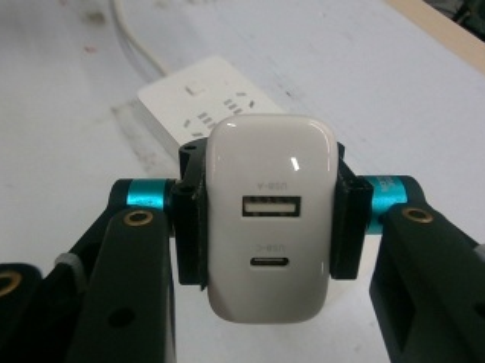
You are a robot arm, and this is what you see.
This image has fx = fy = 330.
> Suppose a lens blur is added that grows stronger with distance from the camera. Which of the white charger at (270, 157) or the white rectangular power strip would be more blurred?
the white rectangular power strip
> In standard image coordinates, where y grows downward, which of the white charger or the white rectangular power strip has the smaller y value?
the white rectangular power strip
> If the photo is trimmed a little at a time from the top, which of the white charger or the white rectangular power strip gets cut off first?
the white rectangular power strip
